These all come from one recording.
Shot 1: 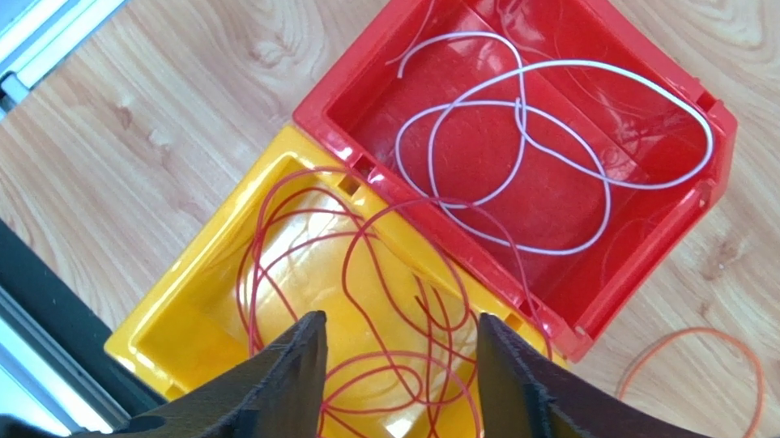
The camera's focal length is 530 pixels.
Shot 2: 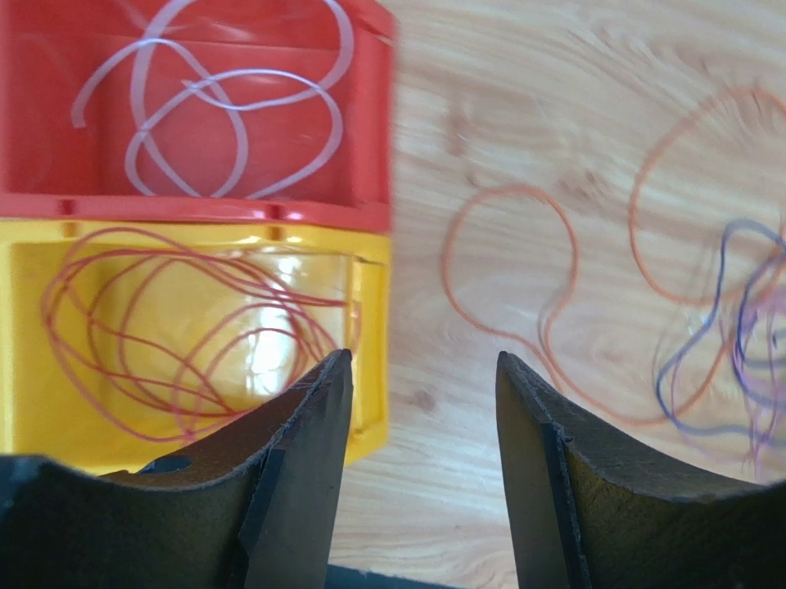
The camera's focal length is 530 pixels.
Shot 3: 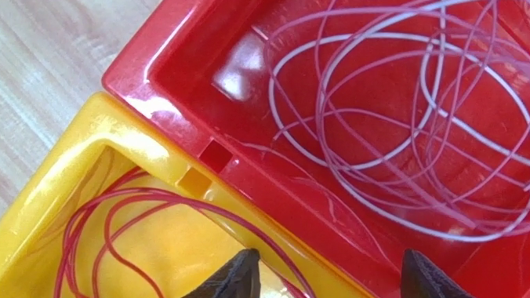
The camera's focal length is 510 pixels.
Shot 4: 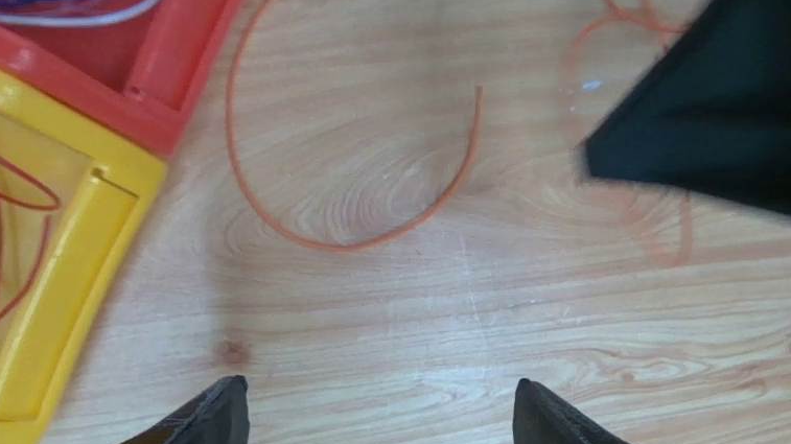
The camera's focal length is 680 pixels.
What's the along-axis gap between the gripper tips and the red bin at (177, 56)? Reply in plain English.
Around 13.4cm to go.
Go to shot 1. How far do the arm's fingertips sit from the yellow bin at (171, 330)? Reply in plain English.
About 13.1cm.
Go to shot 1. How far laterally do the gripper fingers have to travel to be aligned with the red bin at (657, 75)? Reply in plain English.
Should be 10.3cm to the right.
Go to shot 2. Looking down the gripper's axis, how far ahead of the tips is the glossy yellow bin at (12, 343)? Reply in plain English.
The glossy yellow bin at (12, 343) is 5.0cm ahead.
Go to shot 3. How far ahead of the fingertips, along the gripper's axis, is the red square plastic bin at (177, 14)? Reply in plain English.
Around 3.7cm to go.
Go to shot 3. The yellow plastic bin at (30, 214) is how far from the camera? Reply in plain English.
13.9cm.
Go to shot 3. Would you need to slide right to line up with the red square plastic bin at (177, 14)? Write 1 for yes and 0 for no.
0
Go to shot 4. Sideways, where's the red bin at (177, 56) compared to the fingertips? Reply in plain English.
Probably 7.1cm to the left.
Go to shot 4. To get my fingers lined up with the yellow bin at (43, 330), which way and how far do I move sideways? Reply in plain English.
Should be 11.6cm to the left.
